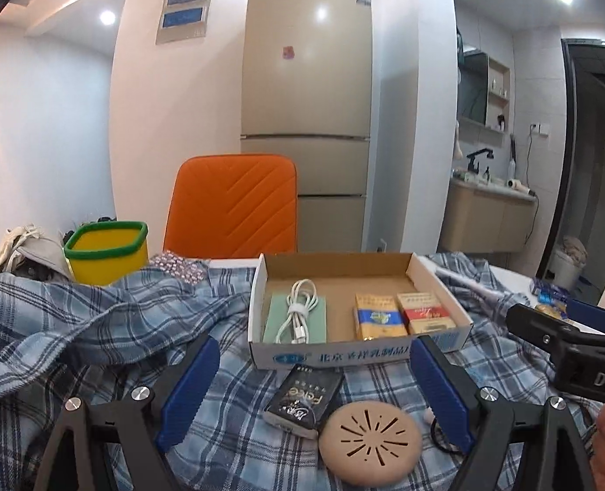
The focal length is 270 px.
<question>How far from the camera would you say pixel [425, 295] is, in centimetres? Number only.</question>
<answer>32.7</answer>
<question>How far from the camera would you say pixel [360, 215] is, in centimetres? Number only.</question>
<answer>115.3</answer>
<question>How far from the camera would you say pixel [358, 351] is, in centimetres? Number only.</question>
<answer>24.0</answer>
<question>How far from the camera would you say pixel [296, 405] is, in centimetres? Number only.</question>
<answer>18.3</answer>
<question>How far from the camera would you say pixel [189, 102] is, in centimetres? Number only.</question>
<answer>130.2</answer>
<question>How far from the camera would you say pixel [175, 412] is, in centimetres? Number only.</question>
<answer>6.7</answer>
